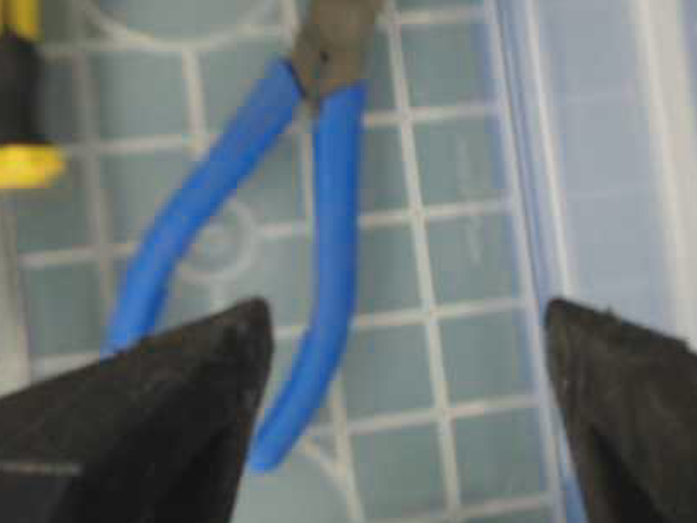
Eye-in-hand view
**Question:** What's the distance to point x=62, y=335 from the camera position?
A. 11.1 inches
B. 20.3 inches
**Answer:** A

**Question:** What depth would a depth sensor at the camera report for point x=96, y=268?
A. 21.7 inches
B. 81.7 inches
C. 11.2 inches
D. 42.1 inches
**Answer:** C

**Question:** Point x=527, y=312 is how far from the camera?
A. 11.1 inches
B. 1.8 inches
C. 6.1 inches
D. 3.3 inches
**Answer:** A

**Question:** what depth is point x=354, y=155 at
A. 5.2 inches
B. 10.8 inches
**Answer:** B

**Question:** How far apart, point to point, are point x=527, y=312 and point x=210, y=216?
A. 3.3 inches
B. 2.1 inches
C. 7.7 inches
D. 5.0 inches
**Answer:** A

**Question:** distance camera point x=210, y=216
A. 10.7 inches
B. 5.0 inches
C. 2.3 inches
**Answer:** A

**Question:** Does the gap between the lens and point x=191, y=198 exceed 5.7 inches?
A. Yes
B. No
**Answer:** A

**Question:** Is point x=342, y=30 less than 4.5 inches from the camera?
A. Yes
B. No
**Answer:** B

